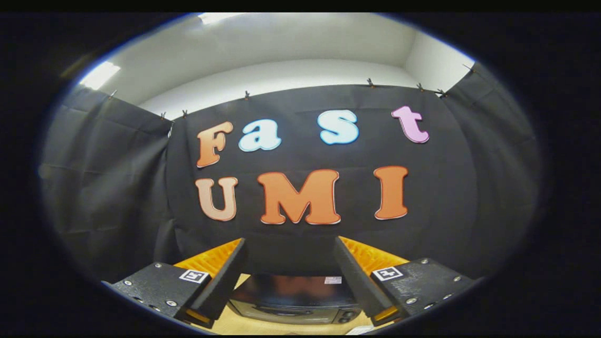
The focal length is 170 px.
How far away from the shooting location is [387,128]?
2.378 feet

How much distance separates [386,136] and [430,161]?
0.867 feet

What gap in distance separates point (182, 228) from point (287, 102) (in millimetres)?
1076

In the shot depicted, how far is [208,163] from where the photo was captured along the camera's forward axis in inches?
34.30

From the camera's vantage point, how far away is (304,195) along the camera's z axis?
72.9 cm

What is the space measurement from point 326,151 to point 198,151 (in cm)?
73.6

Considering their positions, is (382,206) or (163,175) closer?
(382,206)

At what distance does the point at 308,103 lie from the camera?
2.702 ft

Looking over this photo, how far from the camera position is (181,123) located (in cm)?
100.8

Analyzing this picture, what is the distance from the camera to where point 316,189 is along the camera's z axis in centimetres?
72.4

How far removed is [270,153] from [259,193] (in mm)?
224

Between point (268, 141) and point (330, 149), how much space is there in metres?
0.30

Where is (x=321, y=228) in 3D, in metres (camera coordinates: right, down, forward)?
(0.092, 0.288, 0.690)

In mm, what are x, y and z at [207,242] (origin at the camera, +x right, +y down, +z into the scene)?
(-529, 474, 800)

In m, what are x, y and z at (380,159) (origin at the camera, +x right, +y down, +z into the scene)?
(0.349, -0.052, 0.702)

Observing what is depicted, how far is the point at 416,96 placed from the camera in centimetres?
73.4

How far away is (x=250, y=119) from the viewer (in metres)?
0.87

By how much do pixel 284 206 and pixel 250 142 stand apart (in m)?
0.41

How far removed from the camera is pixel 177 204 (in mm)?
887
